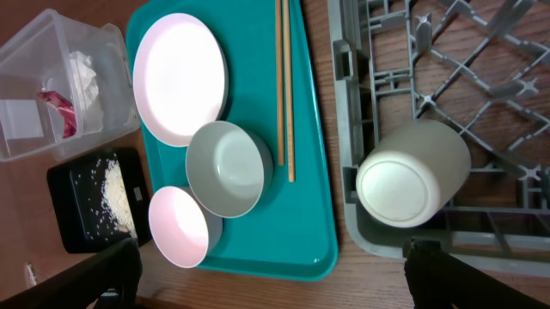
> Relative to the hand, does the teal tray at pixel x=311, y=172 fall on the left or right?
Should be right.
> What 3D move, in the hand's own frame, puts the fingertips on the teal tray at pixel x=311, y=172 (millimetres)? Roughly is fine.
The TCP reaches the teal tray at pixel x=311, y=172 after a tool-frame translation of 45mm right, 89mm down and 223mm forward.
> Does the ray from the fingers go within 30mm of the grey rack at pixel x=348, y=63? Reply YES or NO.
NO
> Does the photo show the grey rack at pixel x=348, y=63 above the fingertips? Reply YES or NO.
YES.
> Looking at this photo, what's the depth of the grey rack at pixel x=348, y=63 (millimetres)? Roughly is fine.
The camera is 220mm from the grey rack at pixel x=348, y=63.
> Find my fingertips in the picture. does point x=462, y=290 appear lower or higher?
Point x=462, y=290 is lower in the picture.
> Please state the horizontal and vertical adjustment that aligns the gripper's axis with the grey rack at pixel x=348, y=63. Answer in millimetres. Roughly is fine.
The sideways and vertical offset from the gripper's axis to the grey rack at pixel x=348, y=63 is 59mm right and 44mm up.
